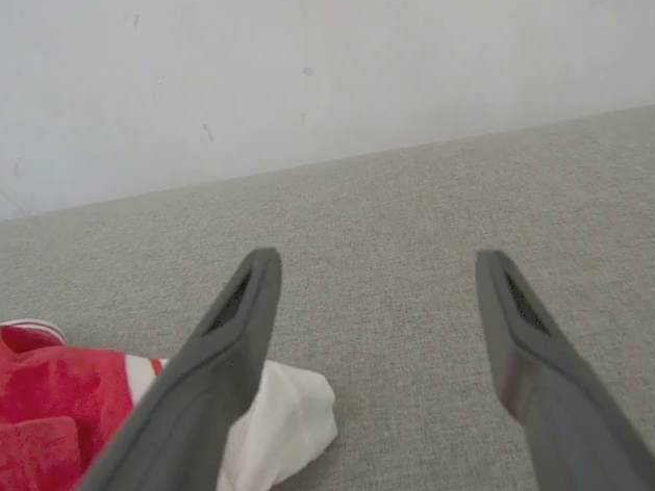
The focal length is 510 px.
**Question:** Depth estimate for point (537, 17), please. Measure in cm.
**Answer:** 48.6

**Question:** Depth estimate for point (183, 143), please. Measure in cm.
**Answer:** 59.2

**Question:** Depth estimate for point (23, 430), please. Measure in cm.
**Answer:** 18.6

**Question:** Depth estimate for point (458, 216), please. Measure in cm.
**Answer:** 31.3

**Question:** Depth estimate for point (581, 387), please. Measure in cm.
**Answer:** 7.2

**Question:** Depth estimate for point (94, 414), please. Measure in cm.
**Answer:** 19.8

